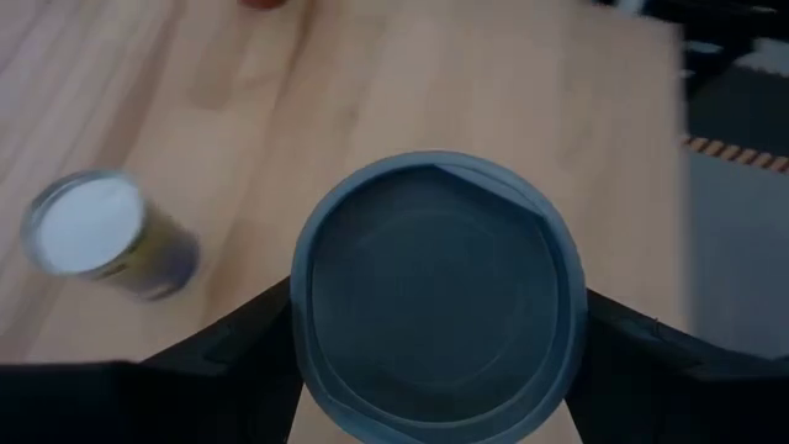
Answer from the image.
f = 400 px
1. If a finger tracing straight across the picture must touch the white-topped can at <91, 228> before the grey-topped can at <434, 290>, does it start from the left or right?
left
2. Seen from the camera, which direction should I sweep my arm to get from the white-topped can at <91, 228> over to the grey-topped can at <434, 290>: right or left?
right
3. Would the camera flash's light be stronger by the time it reached the grey-topped can at <434, 290> than at the white-topped can at <91, 228>?
yes
